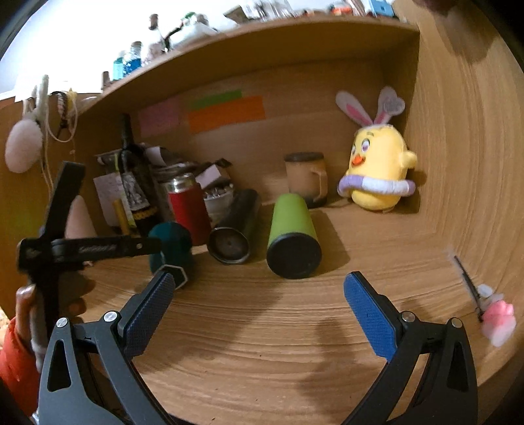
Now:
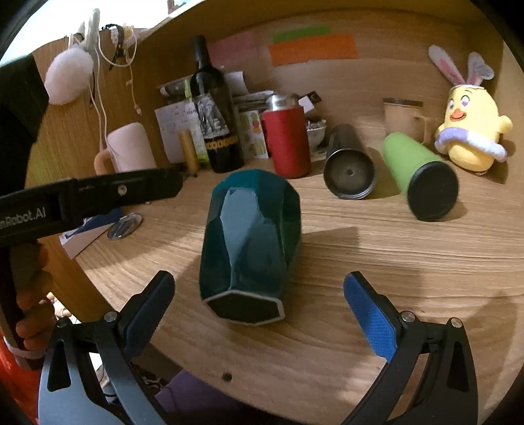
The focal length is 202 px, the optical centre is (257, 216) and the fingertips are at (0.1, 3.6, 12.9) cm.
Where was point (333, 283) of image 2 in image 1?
[199, 333]
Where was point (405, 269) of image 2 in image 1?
[254, 323]
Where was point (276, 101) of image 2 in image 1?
[177, 184]
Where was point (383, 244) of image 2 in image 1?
[244, 303]
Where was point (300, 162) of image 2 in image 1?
[199, 234]
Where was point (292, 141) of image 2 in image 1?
[190, 217]
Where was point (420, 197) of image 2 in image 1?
[280, 263]
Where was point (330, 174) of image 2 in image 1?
[215, 245]
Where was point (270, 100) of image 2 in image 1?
[173, 182]
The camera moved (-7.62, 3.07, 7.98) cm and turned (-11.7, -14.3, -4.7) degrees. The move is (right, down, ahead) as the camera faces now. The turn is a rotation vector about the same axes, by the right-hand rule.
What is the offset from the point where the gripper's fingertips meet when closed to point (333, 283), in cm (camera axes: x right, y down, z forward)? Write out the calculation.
Match in image 1: (199, 333)
Lens distortion: too large to triangulate
Estimated depth ≈ 13.3 cm
Right of the camera ≈ 5.5 cm
Down from the camera ≈ 4.9 cm
From the fingertips = (right, down, depth) − fingertips = (5.5, 4.9, 13.3) − (0.1, 3.6, 12.9) = (5.4, 1.3, 0.4) cm
Between the fingers? no
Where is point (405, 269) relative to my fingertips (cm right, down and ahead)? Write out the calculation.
Match in image 1: (254, 323)
Lens distortion: too large to triangulate
Estimated depth ≈ 12.3 cm
Right of the camera ≈ 11.6 cm
Down from the camera ≈ 4.2 cm
From the fingertips = (right, down, depth) − fingertips = (11.6, 4.2, 12.3) − (0.1, 3.6, 12.9) = (11.5, 0.6, -0.6) cm
Between the fingers? no
